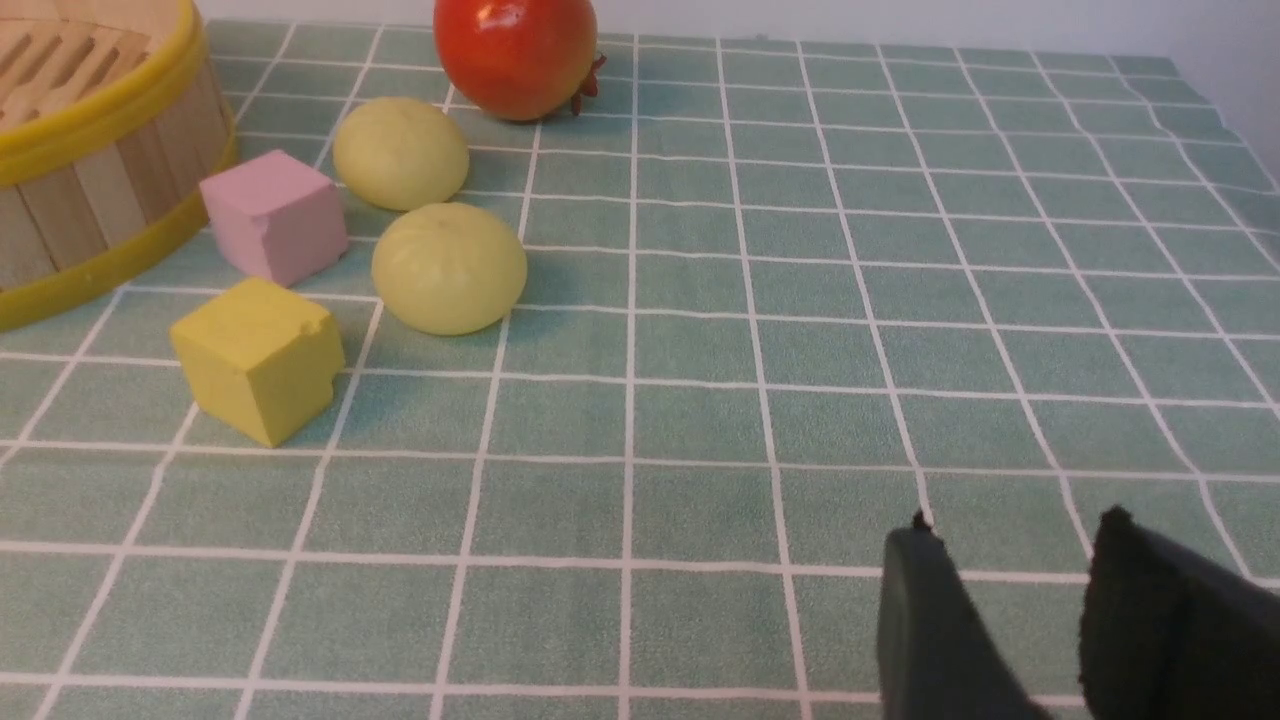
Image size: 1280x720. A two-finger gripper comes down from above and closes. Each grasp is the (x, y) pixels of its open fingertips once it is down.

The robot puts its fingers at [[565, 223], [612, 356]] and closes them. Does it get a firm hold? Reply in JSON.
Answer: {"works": false, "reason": "misses"}

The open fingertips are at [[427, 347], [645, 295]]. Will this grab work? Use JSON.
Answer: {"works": false, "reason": "slips"}

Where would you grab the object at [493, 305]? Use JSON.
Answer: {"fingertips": [[336, 310], [562, 273]]}

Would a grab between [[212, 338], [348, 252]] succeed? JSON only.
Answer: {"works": false, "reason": "slips"}

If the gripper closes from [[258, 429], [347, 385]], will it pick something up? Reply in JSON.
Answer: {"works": false, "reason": "too_narrow"}

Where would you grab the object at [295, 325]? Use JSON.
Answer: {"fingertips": [[140, 407], [388, 352]]}

